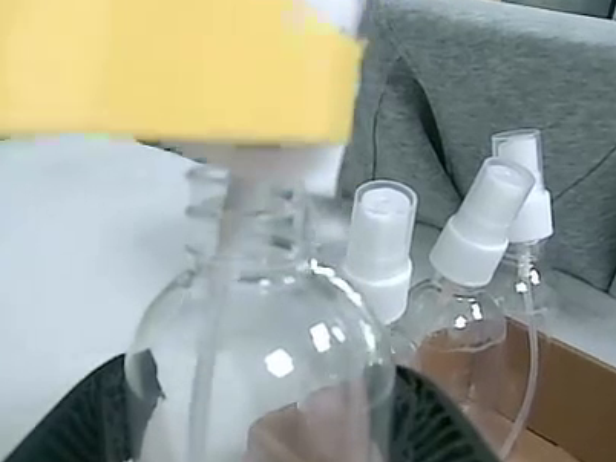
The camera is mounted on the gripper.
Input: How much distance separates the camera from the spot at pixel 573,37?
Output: About 0.324 m.
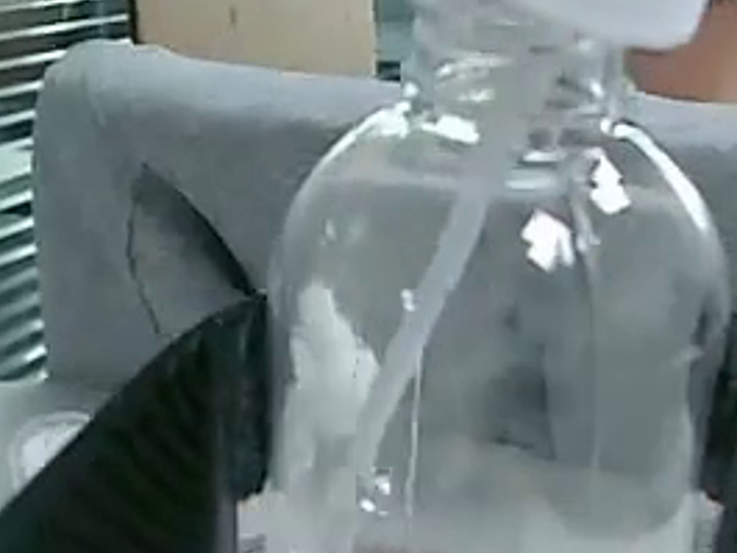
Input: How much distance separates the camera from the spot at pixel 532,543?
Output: About 0.132 m.
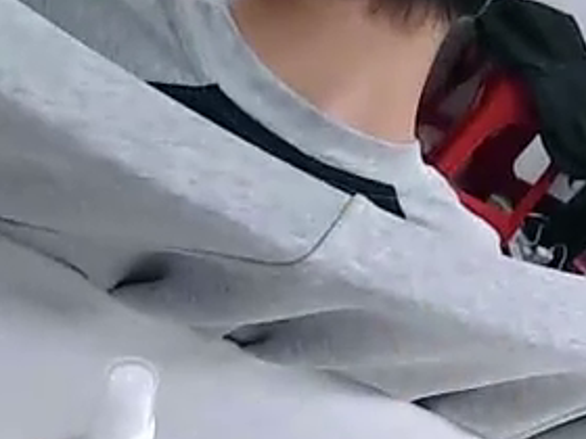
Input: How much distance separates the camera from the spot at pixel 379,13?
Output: About 0.478 m.
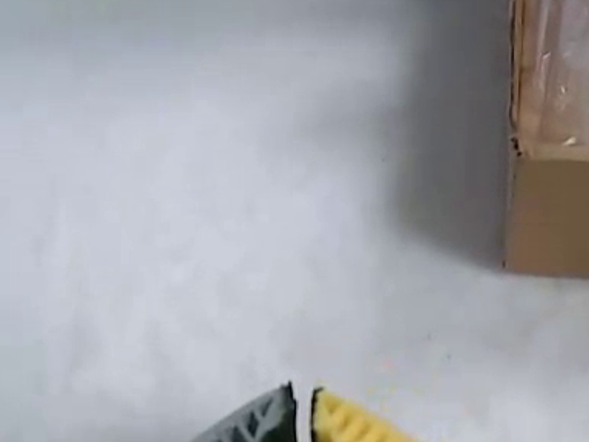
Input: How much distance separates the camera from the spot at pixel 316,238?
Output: About 0.224 m.
